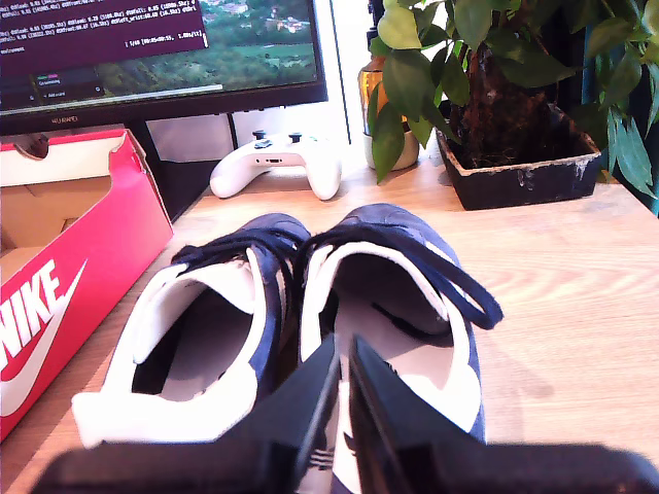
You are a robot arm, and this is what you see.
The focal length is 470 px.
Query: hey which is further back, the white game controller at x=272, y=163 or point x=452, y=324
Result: The more distant is the white game controller at x=272, y=163.
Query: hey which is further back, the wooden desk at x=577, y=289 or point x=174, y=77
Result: The more distant is point x=174, y=77.
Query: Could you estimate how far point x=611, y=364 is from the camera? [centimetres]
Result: It's roughly 27.1 cm from the lens.
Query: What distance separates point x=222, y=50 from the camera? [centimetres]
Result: It's 42.3 cm away.
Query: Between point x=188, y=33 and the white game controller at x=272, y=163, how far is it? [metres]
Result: ~0.161 m
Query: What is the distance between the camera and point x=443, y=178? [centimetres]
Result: That's 51.0 cm.
